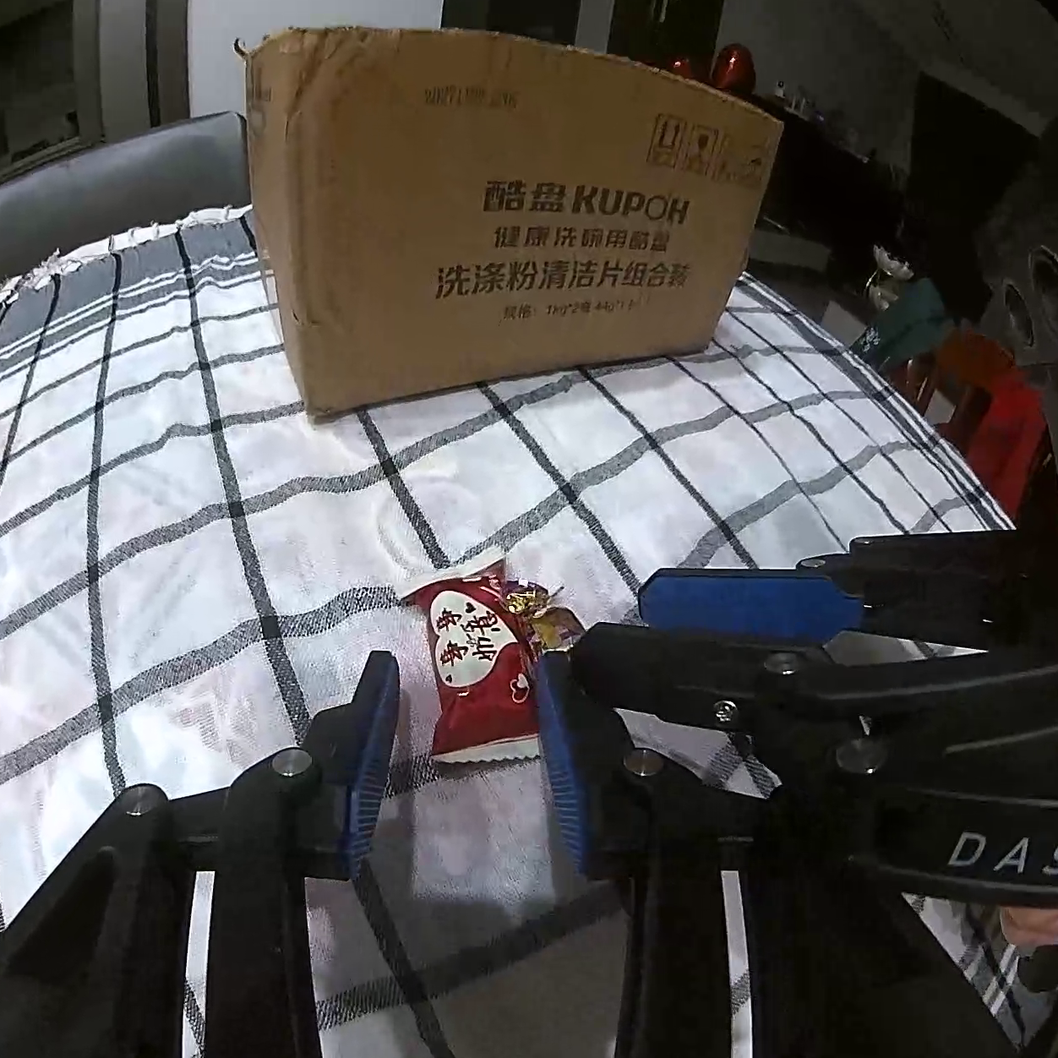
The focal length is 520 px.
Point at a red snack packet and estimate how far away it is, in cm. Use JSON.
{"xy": [479, 647], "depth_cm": 12.3}
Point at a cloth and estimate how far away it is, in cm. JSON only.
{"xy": [113, 567], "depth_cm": 15.2}
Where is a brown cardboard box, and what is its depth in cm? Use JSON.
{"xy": [474, 205], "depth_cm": 15.6}
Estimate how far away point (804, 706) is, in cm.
6.3
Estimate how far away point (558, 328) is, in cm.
21.8
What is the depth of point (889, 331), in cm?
41.2
